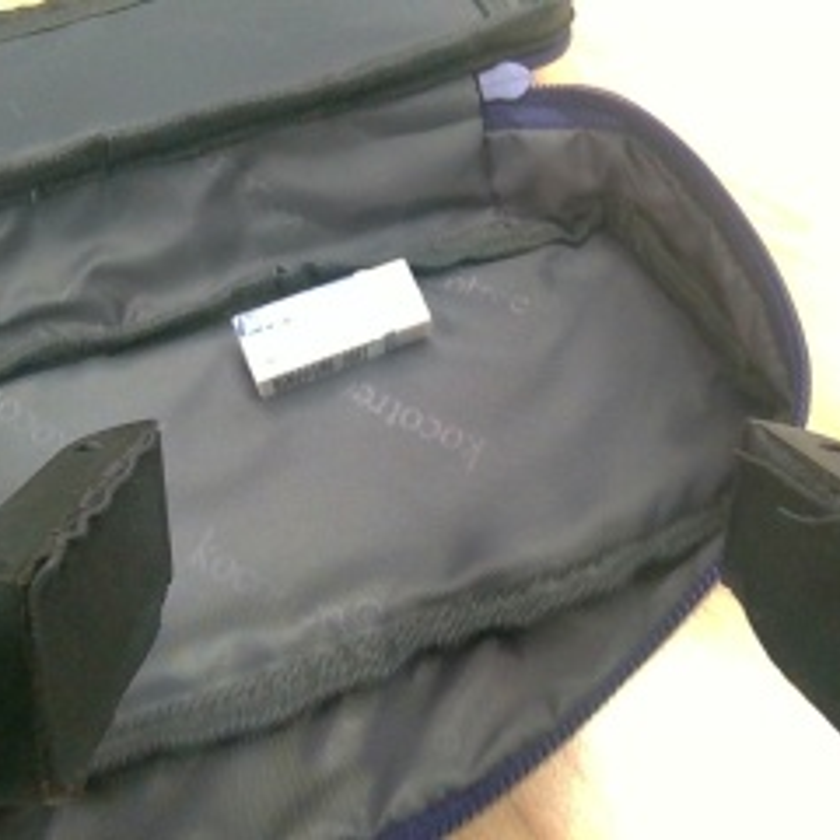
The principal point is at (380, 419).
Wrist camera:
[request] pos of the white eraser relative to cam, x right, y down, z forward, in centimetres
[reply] [-0.9, -2.2, 17.3]
